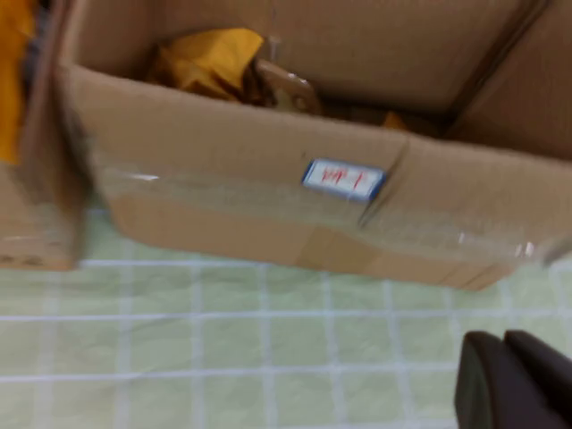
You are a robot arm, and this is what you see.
Input: Depth estimate for the spot at pixel 100,290, please. [centimetres] Leave out the unit.
Output: 37.9
Input: Estimate how far the spot at pixel 60,221 lies from the yellow snack bag seen at 210,58 in the physical scene. [centimetres] Leave out the unit.
Output: 16.1
Input: The yellow snack bag seen at 210,58 is how far from the camera in centimetres? Leave out the unit.
Output: 39.2
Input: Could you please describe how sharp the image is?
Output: It is rather blurry.
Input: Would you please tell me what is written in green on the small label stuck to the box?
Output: The writing is red, not green.
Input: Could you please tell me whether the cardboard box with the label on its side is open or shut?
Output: The cardboard box is open at the top.
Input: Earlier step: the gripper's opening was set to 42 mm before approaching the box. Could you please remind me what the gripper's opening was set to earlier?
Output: 42 mm
